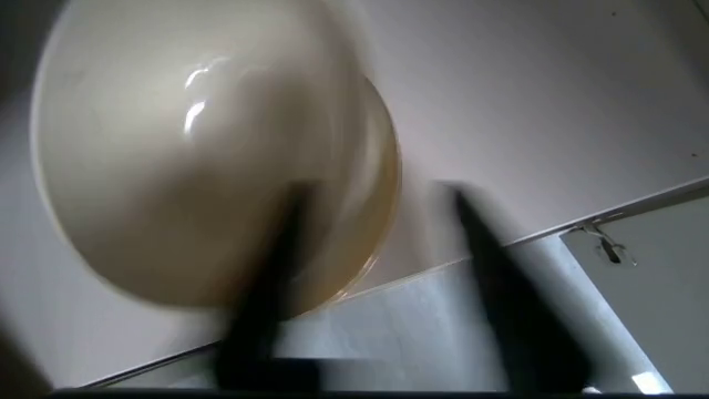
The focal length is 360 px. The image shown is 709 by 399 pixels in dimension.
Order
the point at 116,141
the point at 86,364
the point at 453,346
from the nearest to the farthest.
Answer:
the point at 116,141
the point at 86,364
the point at 453,346

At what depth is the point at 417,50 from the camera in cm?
19.8

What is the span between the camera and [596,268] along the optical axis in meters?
0.33

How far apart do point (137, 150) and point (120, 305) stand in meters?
0.11

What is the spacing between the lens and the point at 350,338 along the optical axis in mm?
574

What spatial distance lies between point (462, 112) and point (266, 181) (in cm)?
10.4

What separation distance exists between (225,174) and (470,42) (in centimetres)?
14.3

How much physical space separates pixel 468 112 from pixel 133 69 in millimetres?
152

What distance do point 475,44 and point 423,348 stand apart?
465 millimetres

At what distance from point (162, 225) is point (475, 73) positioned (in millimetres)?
168

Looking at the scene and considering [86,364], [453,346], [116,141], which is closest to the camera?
[116,141]

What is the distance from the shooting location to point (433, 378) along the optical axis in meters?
0.53

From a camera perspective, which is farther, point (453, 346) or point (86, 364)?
point (453, 346)

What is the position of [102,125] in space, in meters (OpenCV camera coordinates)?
(-0.100, -0.029, 0.143)

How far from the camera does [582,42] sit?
177mm

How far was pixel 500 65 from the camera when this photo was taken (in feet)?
0.61

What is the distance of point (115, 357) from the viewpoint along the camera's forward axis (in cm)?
20.9

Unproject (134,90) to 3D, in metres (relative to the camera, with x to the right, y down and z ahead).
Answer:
(-0.089, -0.044, 0.147)

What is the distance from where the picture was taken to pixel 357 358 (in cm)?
56.6

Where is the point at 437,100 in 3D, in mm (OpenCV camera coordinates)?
(44, -52, 190)

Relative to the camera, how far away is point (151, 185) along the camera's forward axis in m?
0.16

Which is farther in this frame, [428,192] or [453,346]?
[453,346]

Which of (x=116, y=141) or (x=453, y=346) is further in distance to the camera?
(x=453, y=346)
